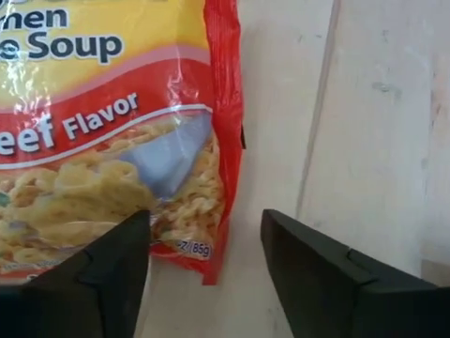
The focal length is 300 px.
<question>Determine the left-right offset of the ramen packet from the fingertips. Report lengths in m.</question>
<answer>Left: 0.046 m.</answer>
